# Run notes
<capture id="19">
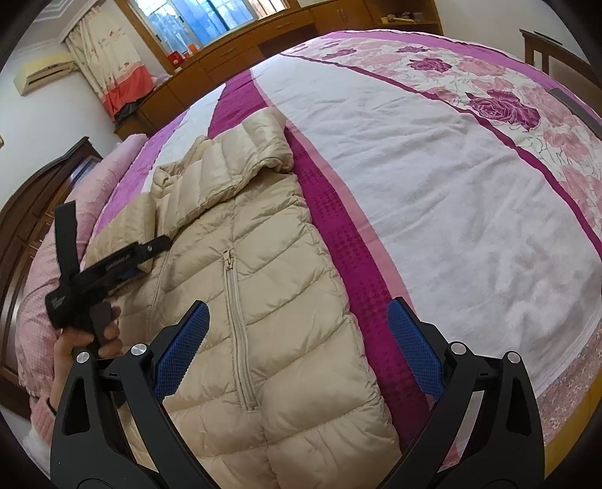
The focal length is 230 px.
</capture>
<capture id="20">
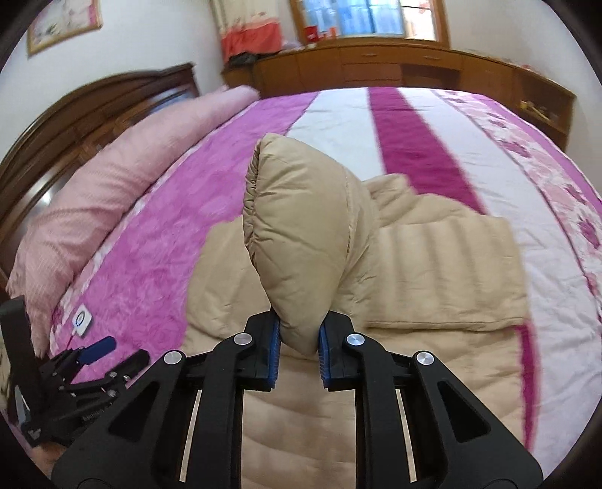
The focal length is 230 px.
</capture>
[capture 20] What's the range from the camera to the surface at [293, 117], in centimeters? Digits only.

84.9

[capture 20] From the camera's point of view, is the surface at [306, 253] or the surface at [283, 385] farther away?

surface at [283, 385]

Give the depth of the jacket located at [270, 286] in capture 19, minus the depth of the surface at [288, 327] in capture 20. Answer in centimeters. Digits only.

9.4

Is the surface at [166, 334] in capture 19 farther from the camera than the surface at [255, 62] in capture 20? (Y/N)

N.

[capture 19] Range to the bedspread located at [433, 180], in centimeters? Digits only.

18.3

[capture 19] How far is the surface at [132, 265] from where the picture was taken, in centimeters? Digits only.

18.2

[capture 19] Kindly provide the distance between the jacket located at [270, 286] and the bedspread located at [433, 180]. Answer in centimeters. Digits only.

17.5

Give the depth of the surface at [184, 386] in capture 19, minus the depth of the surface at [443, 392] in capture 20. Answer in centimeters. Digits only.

9.5

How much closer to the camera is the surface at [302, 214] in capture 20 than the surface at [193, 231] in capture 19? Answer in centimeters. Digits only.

19.1

